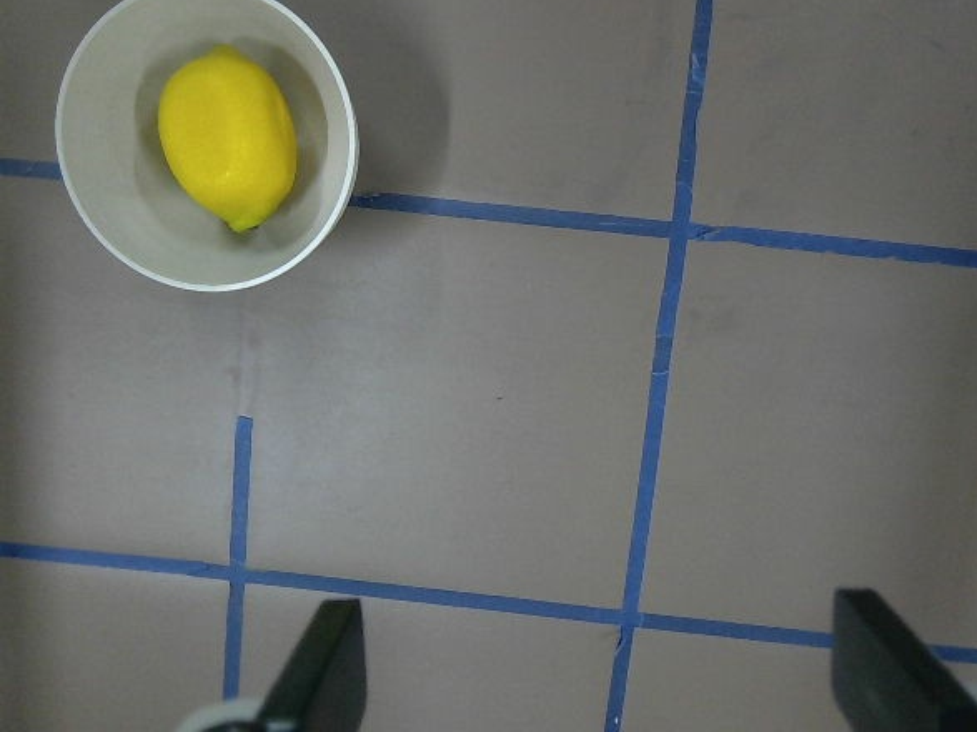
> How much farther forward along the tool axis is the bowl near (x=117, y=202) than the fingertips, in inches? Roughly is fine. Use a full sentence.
The axial distance from the jaws to the bowl near (x=117, y=202) is 10in.
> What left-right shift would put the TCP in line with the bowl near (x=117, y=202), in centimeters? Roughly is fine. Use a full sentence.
Seen from the wrist camera, the bowl near (x=117, y=202) is offset from the fingertips by 23cm left.
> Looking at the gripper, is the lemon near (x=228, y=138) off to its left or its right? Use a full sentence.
Horizontally, the lemon near (x=228, y=138) is offset from the gripper to the left.
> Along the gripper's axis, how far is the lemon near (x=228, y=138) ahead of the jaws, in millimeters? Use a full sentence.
Along the tool axis, the lemon near (x=228, y=138) sits beyond the tool tip by 249mm.
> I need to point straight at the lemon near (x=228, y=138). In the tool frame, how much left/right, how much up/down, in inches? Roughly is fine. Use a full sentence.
In the gripper's own frame, pointing the fingers straight at the lemon near (x=228, y=138) calls for a shift of 7in left and 5in up.
